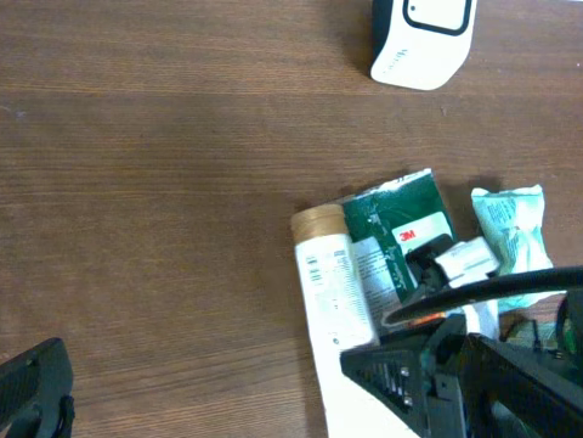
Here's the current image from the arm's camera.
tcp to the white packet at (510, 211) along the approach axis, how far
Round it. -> about 28 centimetres
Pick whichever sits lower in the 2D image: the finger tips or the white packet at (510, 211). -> the finger tips
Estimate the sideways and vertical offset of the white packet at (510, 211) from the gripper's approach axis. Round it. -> right 24 centimetres / down 9 centimetres
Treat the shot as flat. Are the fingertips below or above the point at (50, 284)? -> below
